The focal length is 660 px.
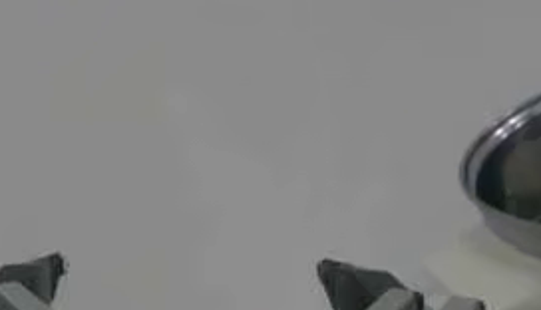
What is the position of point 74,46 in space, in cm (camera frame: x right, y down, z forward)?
(-20.4, -11.2, 65.4)

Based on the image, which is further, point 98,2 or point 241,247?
point 241,247

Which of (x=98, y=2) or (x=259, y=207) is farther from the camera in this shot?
(x=259, y=207)

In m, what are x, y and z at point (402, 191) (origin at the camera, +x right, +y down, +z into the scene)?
(0.135, 0.037, 0.724)

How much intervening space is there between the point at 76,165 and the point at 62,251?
9.7 cm

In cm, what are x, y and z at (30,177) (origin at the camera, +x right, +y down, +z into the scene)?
(-25.8, 2.5, 67.7)

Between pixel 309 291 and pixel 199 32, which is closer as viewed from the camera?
pixel 199 32

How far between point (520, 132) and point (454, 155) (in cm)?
22.0

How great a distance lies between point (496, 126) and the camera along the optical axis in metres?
0.497

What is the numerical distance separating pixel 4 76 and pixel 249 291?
13.78 inches

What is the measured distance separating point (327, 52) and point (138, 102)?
7.95 inches

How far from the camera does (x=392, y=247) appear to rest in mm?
736

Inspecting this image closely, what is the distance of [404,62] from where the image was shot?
2.277 ft

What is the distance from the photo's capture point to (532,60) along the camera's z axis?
0.706 meters

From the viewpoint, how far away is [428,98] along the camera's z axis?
70.5cm

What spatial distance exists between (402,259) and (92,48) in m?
0.399

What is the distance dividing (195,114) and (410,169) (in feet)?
0.764

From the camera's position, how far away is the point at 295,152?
27.68 inches

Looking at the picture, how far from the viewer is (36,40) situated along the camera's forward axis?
64.8cm

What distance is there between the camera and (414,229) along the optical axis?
0.734 meters

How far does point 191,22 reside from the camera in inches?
26.07
